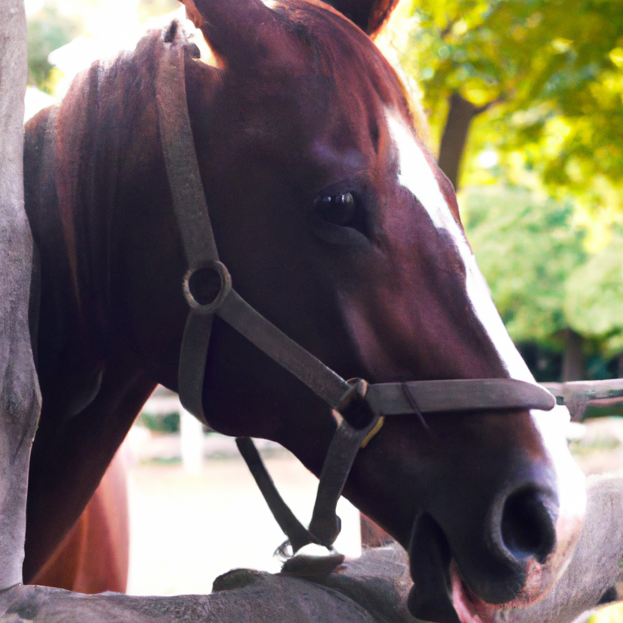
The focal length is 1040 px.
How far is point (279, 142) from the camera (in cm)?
112.4
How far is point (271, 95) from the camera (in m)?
1.132
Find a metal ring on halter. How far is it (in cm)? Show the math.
Position in the image: (205, 281)
Edge pixels: (193, 310), (221, 261)
Size in the image = sqrt((221 - 193)^2 + (310 - 261)^2) = 56 px
Actual size: about 6.0 cm
Distance = focal length * actual size / size in the image = 1040 * 6.0 / 56 = 111.4 cm
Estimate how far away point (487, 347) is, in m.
1.060
